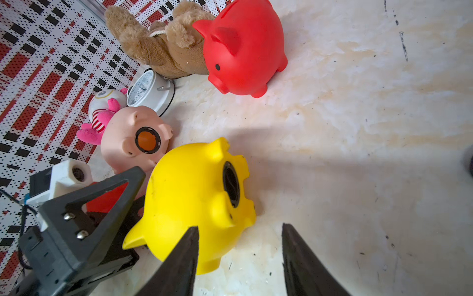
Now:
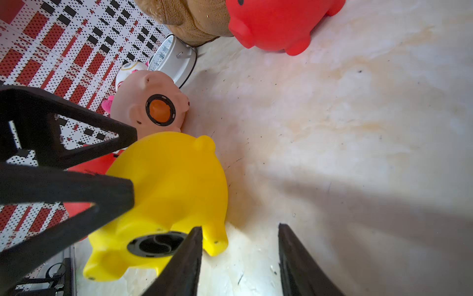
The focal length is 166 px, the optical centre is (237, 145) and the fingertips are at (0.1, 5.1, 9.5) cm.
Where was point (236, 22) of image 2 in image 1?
[214, 78]
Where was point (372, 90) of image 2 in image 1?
[305, 127]
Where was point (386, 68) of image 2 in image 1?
[311, 113]
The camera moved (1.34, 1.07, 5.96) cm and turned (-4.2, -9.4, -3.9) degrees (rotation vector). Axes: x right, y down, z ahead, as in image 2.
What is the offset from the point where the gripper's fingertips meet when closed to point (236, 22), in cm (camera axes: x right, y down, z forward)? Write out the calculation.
Same point in image 1: (214, 78)
Lens distortion: small
Corrected for the turn = (214, 78) rotated by (4.2, 9.4, 3.9) degrees = (246, 63)
Shift in y = 63 - 22 = 41 px
Pixels from centre = 63 - 145 = -82 px
Depth = (focal length * move down - pixels from centre * move ahead) / shift = (166 * 1.07 - (-82) * 5.96) / 41 = (177.62 - (-488.72)) / 41 = 666.34 / 41 = 16.3 cm
Right of the camera ~ -0.1 cm
Down from the camera ~ -11.3 cm
Offset = (right, down, depth) - fingertips = (-0.1, -11.3, 16.3) - (0.1, 5.1, 9.5) = (-0.2, -16.4, 6.8) cm
Between the fingers? no
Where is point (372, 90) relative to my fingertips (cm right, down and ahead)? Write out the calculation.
Same point in image 1: (305, 127)
Lens distortion: small
Corrected for the turn = (305, 127) rotated by (4.2, 9.4, 3.9) degrees = (342, 119)
Shift in x = 342 - 372 = -30 px
Pixels from centre = 342 - 237 = 105 px
Depth = (focal length * move right - pixels from centre * move ahead) / shift = (166 * 1.34 - 105 * 5.96) / (-30) = (222.44 - 625.8) / (-30) = -403.36 / (-30) = 13.4 cm
Right of the camera ~ 10.9 cm
Down from the camera ~ -4.1 cm
Offset = (right, down, depth) - fingertips = (10.9, -4.1, 13.4) - (0.1, 5.1, 9.5) = (10.8, -9.2, 3.9) cm
Between the fingers? no
